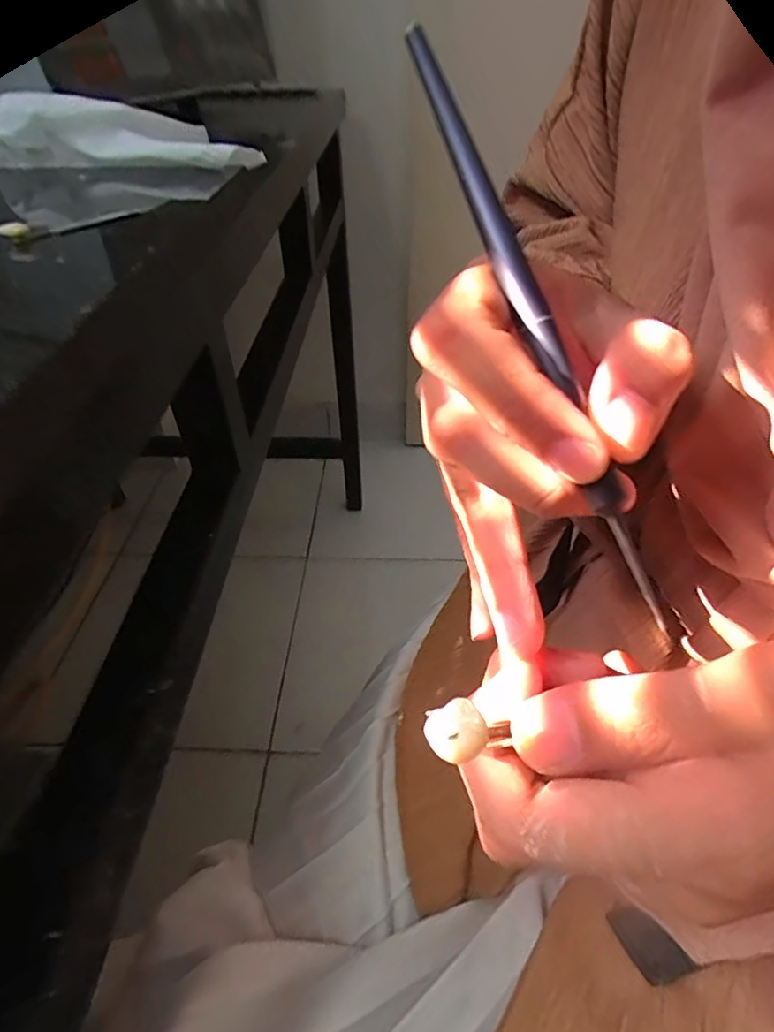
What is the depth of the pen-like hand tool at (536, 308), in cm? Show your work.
Edges: (411, 23), (669, 643)
True size parallel to the image plane ≈ 16.0 cm
Size in the image = sqrt((669 - 411)^2 + (643 - 23)^2) = 672 px
Focal length ≈ 520 px
Depth = focal length * true size / size in the image = 520 * 16.0 / 672 = 12.4 cm
